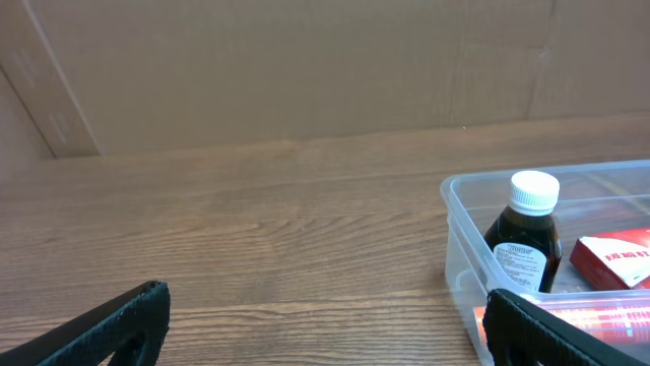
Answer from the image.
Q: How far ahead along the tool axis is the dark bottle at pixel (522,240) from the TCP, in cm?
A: Approx. 12 cm
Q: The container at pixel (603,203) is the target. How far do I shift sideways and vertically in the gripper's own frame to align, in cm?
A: Right by 25 cm; down by 7 cm
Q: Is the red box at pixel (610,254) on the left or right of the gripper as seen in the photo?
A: Right
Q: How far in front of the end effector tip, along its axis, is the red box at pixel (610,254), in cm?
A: Approx. 15 cm
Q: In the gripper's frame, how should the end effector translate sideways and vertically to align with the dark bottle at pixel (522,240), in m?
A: Right by 0.14 m; down by 0.07 m
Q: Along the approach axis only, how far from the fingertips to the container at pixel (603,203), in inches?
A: Approx. 7 in
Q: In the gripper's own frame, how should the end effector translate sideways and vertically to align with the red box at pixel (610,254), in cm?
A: Right by 24 cm; down by 10 cm
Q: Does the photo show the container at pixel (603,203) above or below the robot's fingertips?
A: Above
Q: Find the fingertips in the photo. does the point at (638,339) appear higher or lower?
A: Lower
